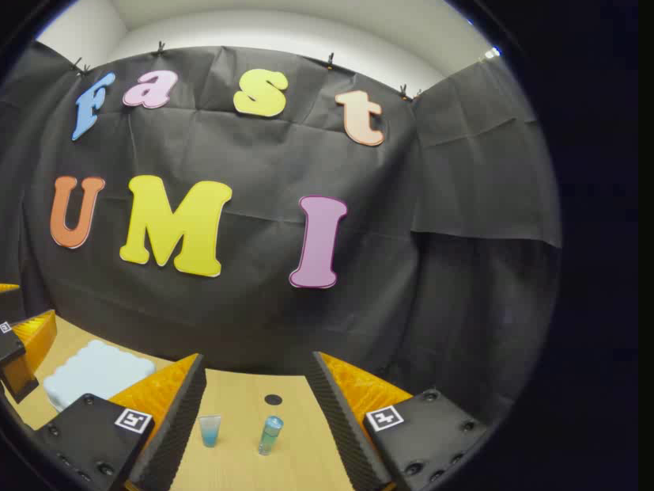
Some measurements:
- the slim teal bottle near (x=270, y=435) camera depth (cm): 42
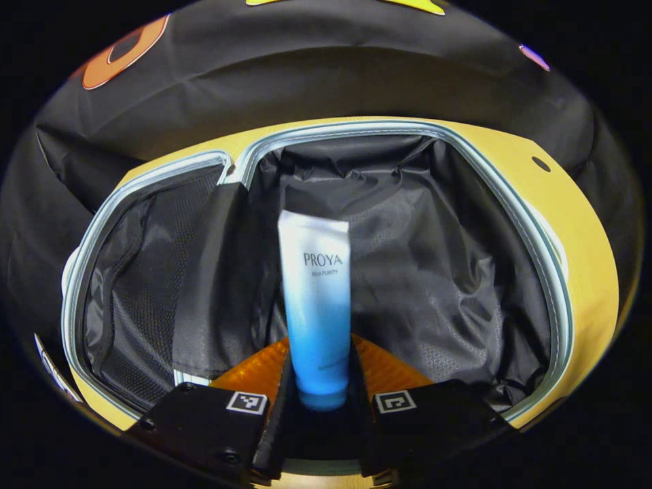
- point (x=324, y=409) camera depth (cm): 8
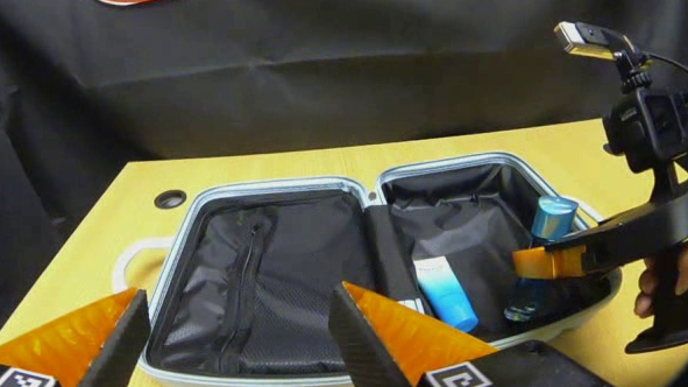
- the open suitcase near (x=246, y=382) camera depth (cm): 24
